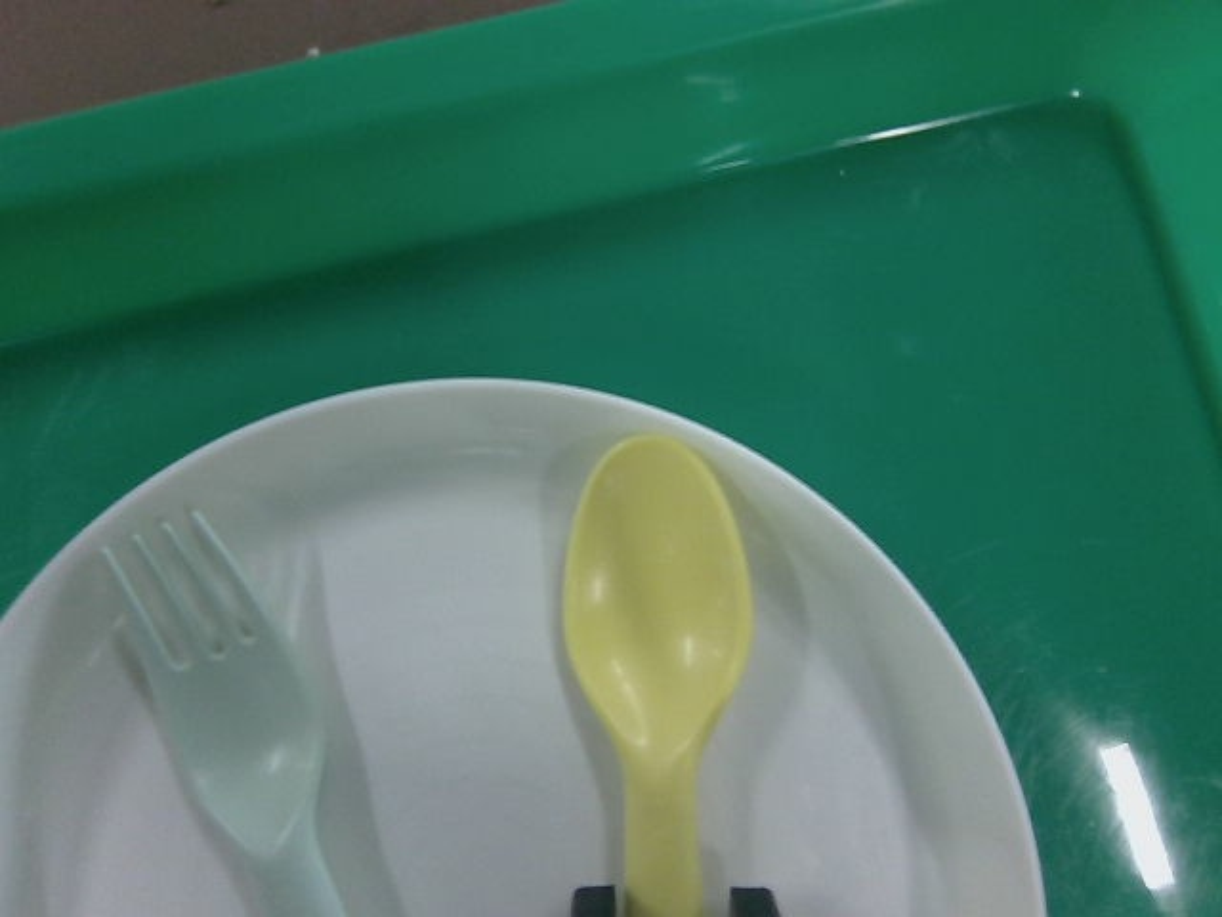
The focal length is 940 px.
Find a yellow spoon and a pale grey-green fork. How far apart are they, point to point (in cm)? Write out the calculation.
Yellow spoon: pixel (659, 612), depth: about 16.7 cm
Pale grey-green fork: pixel (230, 726), depth: about 16.4 cm
Gap across the image: about 7.8 cm
Depth gap = 16.7 - 16.4 = 0.3 cm
Total distance = sqrt(gap across the image^2 + depth gap^2) = sqrt(7.8^2 + 0.3^2) = 7.8 cm
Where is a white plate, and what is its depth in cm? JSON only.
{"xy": [440, 572], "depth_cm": 17.3}
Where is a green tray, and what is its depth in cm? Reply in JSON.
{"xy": [917, 287], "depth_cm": 18.9}
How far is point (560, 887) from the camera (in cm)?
16.8
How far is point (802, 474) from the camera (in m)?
0.184
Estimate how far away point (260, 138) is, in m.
0.151
